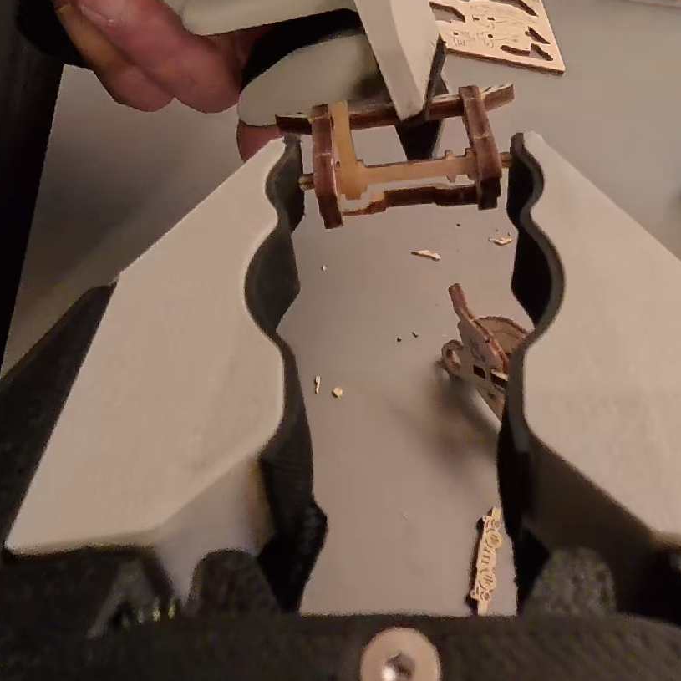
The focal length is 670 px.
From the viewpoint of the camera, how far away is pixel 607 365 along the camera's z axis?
0.260 feet

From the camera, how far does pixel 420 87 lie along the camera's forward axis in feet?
0.44

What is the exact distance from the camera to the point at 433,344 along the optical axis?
266mm

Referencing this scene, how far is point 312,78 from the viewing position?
0.18 meters

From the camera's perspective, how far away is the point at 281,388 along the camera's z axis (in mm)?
80

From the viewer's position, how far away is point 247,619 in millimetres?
59

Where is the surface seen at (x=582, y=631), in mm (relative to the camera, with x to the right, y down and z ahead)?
(19, 21, 56)

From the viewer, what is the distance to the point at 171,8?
7.37 inches

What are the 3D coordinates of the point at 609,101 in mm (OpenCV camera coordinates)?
(168, -149, 382)

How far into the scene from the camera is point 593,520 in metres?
0.07

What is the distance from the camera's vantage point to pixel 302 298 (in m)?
0.27
